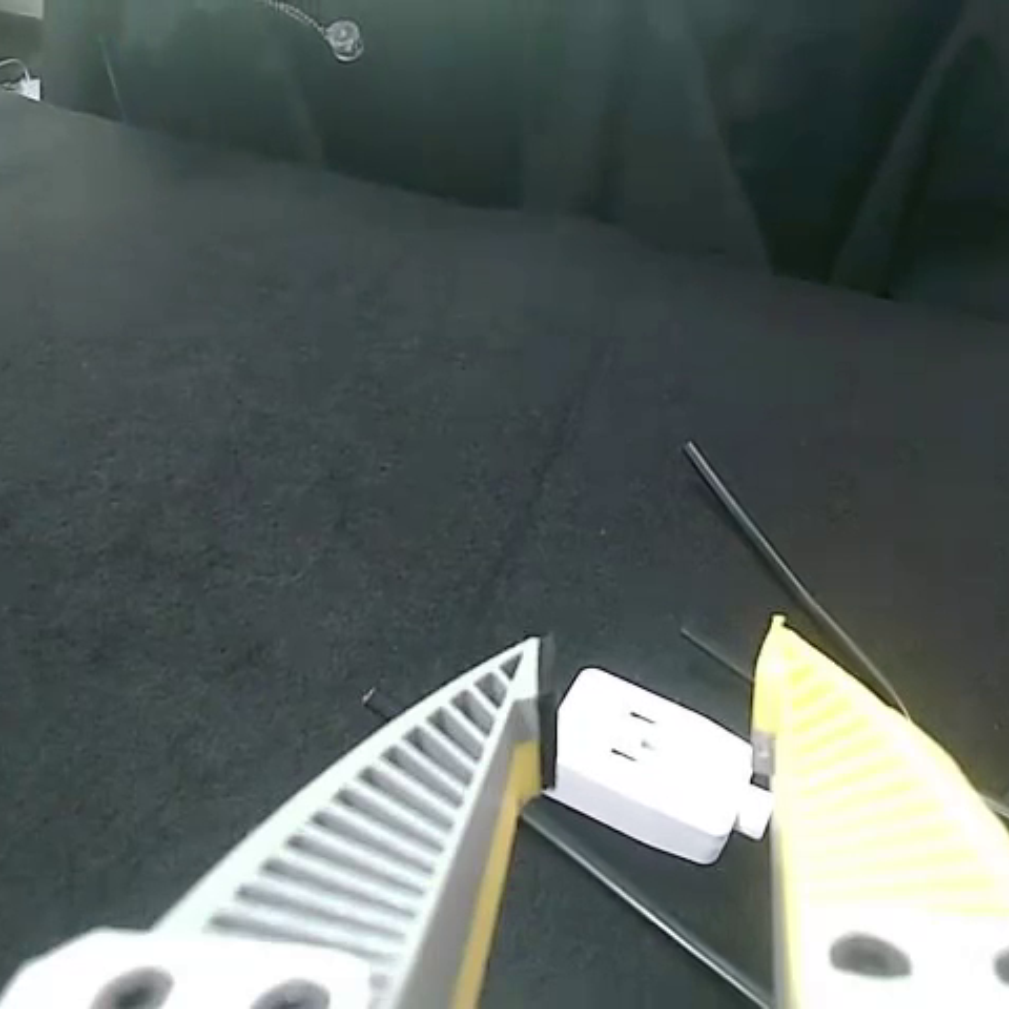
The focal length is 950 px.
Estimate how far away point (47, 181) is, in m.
0.42
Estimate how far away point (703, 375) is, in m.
0.37
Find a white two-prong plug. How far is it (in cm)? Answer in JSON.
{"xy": [646, 766], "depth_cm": 22.7}
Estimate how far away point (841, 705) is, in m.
0.11
